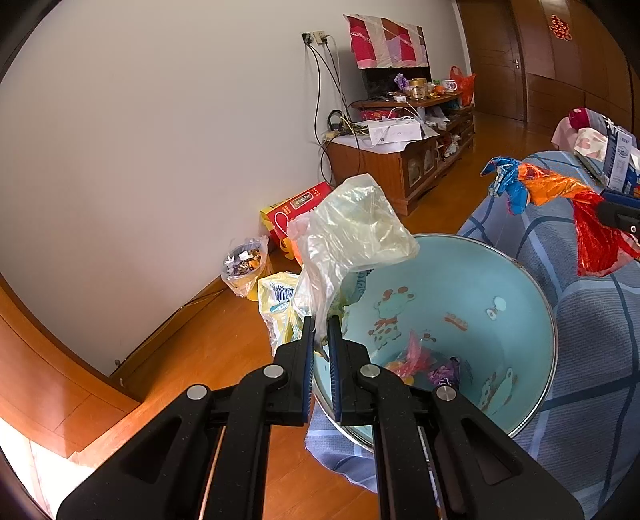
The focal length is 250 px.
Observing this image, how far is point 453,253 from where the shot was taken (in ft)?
0.80

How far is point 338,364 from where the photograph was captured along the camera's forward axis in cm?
8.1

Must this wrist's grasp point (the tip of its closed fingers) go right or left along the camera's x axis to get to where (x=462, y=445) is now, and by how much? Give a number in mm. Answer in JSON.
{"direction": "right", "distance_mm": 36}

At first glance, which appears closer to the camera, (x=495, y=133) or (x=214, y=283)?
(x=214, y=283)

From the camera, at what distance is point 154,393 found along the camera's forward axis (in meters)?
0.81

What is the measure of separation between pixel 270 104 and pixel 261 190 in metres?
0.45

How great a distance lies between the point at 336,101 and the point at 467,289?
1.39 m

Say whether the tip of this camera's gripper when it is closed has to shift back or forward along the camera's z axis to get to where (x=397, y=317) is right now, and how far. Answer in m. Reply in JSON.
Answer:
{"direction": "forward", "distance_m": 0.196}

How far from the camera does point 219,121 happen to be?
2.926 feet

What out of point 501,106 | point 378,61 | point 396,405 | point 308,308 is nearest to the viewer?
point 396,405

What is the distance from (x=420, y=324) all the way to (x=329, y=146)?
47.66 inches

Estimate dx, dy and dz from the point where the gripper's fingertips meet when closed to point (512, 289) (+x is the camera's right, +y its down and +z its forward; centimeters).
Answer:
(19.8, -0.8, 6.7)

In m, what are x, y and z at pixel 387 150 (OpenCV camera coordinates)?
(0.306, -0.519, 1.025)

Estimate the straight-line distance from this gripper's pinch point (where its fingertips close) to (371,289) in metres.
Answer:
0.16

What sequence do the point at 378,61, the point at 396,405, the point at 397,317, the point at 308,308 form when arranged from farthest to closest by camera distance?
1. the point at 378,61
2. the point at 397,317
3. the point at 308,308
4. the point at 396,405

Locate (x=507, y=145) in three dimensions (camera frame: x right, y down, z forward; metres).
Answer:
(1.878, -1.189, 1.743)

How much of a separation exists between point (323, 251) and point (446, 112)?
1980mm

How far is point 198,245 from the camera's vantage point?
1.05 meters

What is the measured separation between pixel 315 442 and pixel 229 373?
2.133ft

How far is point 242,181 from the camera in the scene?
109.3cm

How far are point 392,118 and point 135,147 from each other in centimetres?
128.4

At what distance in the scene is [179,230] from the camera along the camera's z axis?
0.96 m

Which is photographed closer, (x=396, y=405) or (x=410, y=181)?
(x=396, y=405)

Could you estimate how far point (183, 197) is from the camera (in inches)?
36.52

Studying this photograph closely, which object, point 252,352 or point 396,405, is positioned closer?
point 396,405

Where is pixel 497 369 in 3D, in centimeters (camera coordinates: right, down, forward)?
(21.0, 12.6, 21.7)

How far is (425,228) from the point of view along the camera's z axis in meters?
1.16
